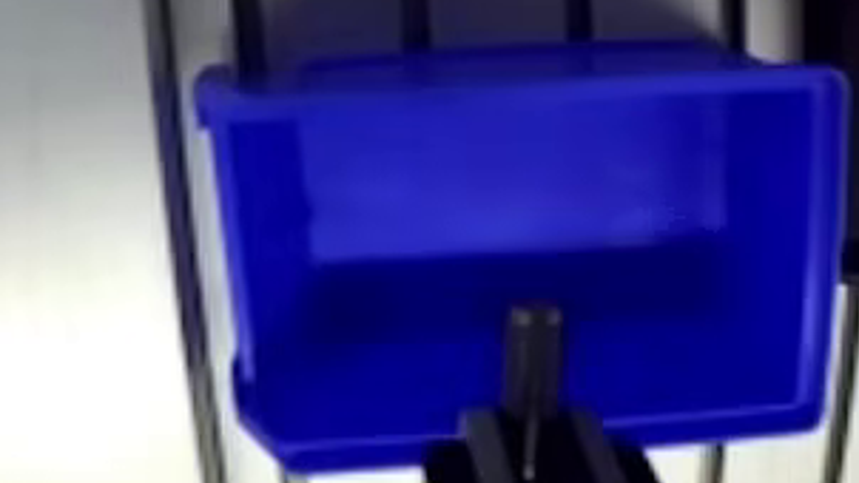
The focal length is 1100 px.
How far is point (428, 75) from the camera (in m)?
0.28
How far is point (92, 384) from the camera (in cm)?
35.2
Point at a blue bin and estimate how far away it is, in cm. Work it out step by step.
Pixel: (598, 177)
Edge pixels: (232, 272), (839, 228)
Apparent size = sqrt((839 - 232)^2 + (272 - 228)^2) = 609 px
Physical size: about 17.0 cm
Distance from the camera = focal length * physical size / apparent size = 1100 * 17.0 / 609 = 30.7 cm
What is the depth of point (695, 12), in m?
0.32
